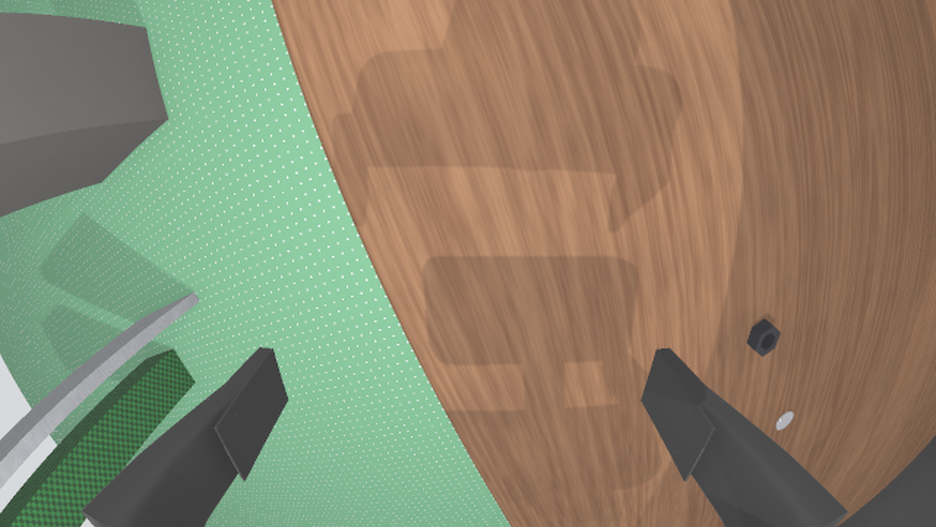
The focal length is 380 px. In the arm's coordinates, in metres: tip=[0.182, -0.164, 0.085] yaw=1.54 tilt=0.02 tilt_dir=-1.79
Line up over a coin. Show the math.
Coin: pixel (784, 420)
Spot straight below the gripper: (468, 273)
Error right in the image ≈ 0.262 m
Error up in the image ≈ -0.130 m
Image right, in the arm's axes = (cos(yaw), sin(yaw)) = (cos(1.54), sin(1.54)) = (0.031, 1.000)
Image up, in the arm's axes = (-sin(yaw), cos(yaw)) = (-1.000, 0.031)
Move = error right × image right + error up × image up = 0.262 × (0.031, 1.000) + (-0.130) × (-1.000, 0.031) = (0.138, 0.258) m
Target = tip + move = (0.182, -0.164) + (0.138, 0.258) = (0.320, 0.094) m
Length of the move = √(0.138² + 0.258²) = 0.293 m
Already lined up (within 0.02 m)? 0.293 ≥ 0.02, so no
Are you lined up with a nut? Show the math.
Nut: pixel (758, 335)
Spot straight below the gripper: (468, 273)
Error right in the image ≈ 0.174 m
Error up in the image ≈ -0.037 m
Image right, in the arm's axes = (cos(yaw), sin(yaw)) = (cos(1.54), sin(1.54)) = (0.031, 1.000)
Image up, in the arm's axes = (-sin(yaw), cos(yaw)) = (-1.000, 0.031)
Move = error right × image right + error up × image up = 0.174 × (0.031, 1.000) + (-0.037) × (-1.000, 0.031) = (0.042, 0.173) m
Target = tip + move = (0.182, -0.164) + (0.042, 0.173) = (0.224, 0.009) m
Length of the move = √(0.042² + 0.173²) = 0.178 m
Lined up (within 0.02 m)? 0.178 ≥ 0.02, so no
